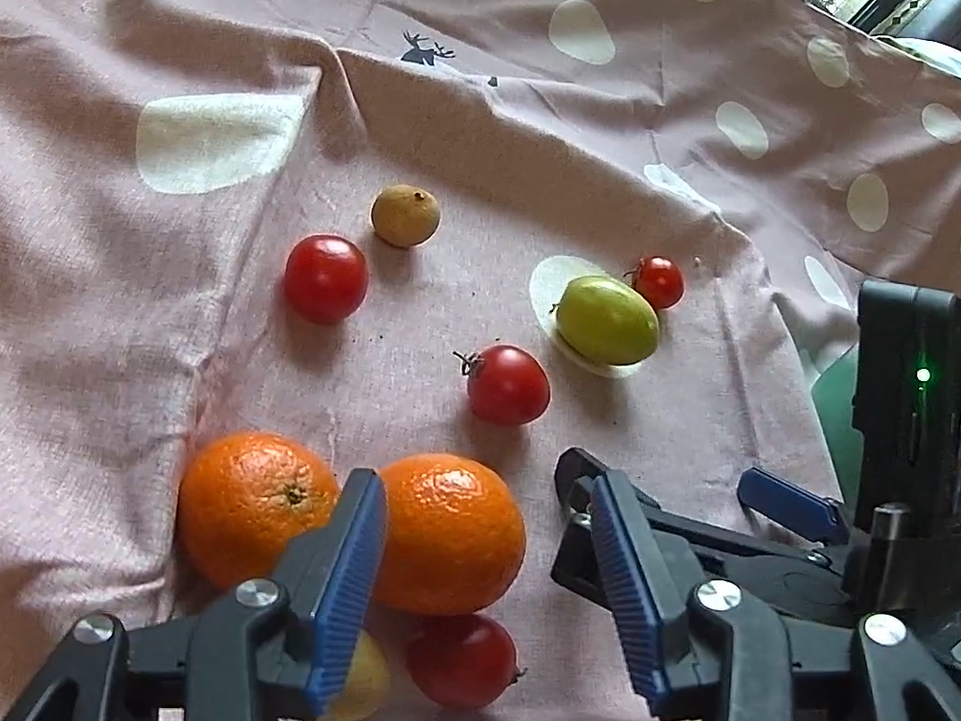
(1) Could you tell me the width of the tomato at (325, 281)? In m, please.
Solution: Around 0.028 meters across.
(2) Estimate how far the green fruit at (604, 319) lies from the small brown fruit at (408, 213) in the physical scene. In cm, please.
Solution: 9.1 centimeters or so.
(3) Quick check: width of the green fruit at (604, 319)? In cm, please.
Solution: I'd say 4.7 centimeters.
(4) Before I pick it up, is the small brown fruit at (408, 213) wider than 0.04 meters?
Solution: nope
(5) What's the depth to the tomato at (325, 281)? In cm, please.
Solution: 18.0 centimeters, roughly.
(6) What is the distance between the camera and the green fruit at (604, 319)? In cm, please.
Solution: That's 23.5 centimeters.
